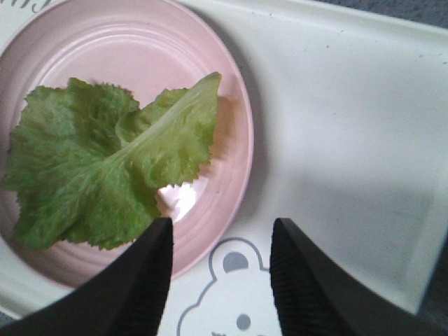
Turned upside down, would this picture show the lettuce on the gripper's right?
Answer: Yes.
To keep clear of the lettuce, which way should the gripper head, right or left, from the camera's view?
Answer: Right.
